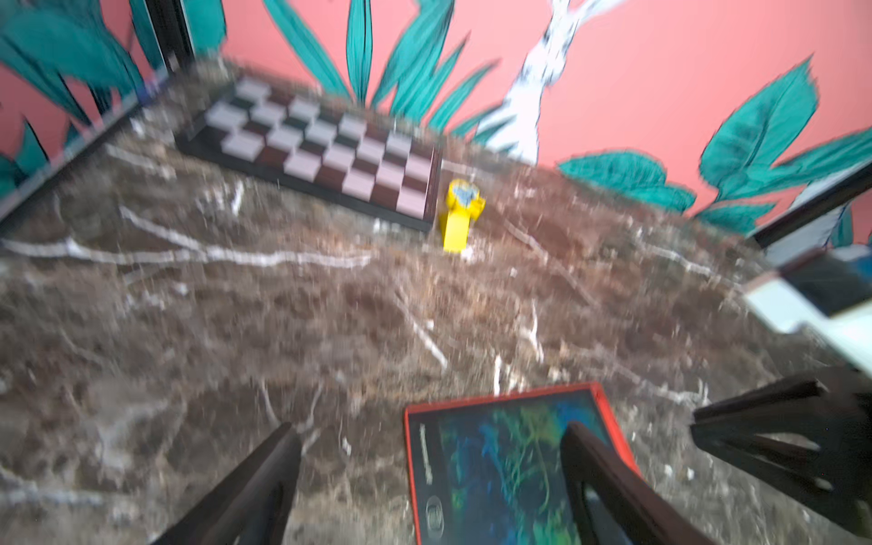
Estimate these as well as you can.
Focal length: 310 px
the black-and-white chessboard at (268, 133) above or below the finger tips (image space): above
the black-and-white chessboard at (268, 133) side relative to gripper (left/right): left
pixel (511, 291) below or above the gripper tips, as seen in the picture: above
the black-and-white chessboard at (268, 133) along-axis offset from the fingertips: 30 cm
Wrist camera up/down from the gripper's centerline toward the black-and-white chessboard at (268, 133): up
